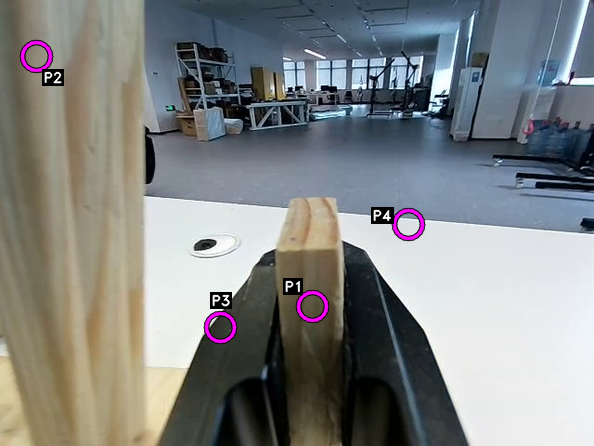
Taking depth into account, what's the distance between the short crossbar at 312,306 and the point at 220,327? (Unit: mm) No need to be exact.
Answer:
22 millimetres
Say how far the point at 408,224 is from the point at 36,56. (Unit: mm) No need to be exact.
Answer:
335 millimetres
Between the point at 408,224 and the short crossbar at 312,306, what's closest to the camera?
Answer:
The short crossbar at 312,306
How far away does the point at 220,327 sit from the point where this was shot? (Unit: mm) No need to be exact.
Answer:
63 millimetres
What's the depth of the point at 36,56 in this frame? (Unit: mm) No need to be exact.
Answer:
47 millimetres
